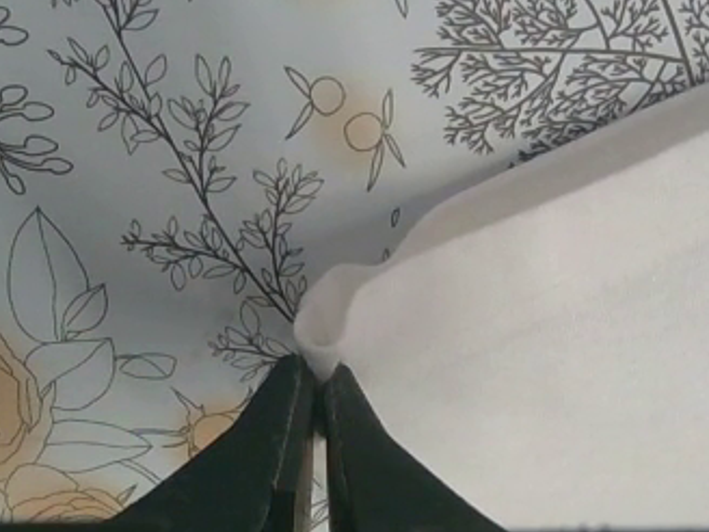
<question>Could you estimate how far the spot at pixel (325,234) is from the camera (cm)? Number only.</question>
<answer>15.1</answer>
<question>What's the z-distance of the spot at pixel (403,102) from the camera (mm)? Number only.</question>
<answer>143</answer>
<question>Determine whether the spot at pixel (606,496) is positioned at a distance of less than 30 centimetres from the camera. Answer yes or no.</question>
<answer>yes</answer>
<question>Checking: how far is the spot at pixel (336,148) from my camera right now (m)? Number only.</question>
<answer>0.144</answer>
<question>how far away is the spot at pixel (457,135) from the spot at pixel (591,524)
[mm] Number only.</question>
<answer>91</answer>
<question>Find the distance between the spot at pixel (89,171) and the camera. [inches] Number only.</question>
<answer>5.4</answer>
